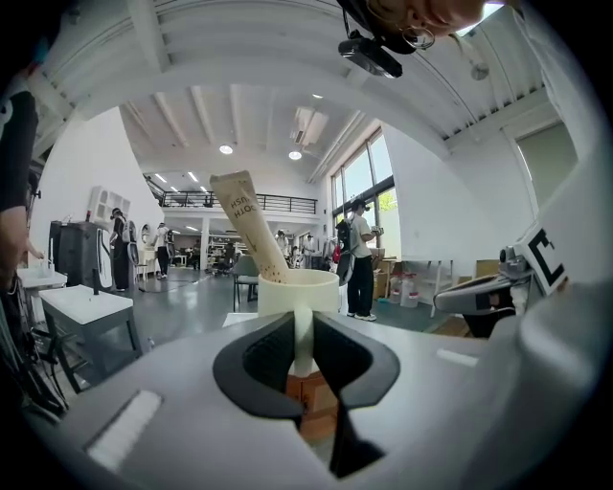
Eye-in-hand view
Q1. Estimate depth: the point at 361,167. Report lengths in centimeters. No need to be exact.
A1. The point at 361,167 sits about 440 cm away.

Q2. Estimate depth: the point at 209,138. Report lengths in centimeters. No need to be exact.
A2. The point at 209,138 sits about 497 cm away.

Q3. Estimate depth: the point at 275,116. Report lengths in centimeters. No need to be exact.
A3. The point at 275,116 sits about 441 cm away.

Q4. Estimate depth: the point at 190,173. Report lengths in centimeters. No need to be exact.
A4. The point at 190,173 sits about 599 cm away.

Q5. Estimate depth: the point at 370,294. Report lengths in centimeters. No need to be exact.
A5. The point at 370,294 sits about 173 cm away.

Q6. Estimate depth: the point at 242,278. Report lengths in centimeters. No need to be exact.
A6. The point at 242,278 sits about 194 cm away.

